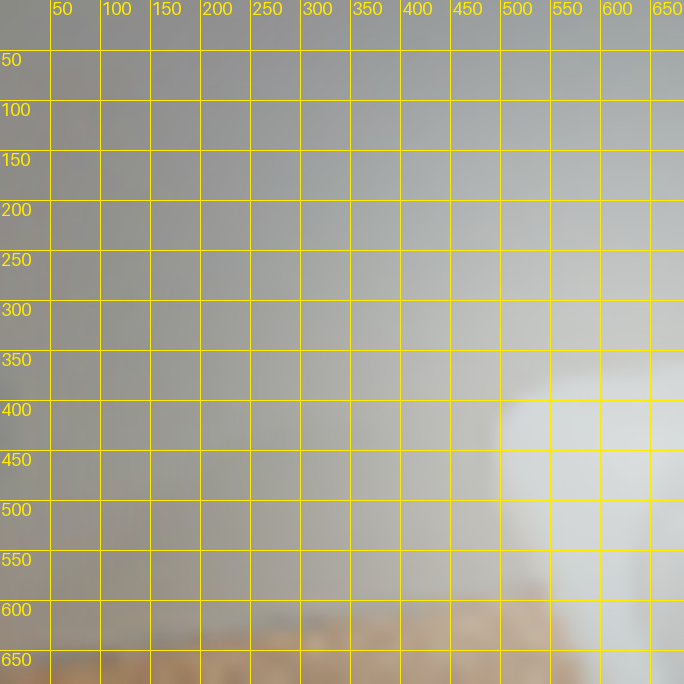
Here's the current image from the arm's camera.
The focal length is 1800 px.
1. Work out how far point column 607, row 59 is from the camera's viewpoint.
41.3 centimeters
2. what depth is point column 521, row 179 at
42.0 centimeters
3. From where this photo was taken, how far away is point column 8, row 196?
39.2 centimeters
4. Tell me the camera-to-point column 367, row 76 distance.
40.0 centimeters
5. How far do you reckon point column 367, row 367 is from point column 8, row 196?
9.4 centimeters
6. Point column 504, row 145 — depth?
41.6 centimeters
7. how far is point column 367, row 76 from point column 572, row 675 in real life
15.6 centimeters
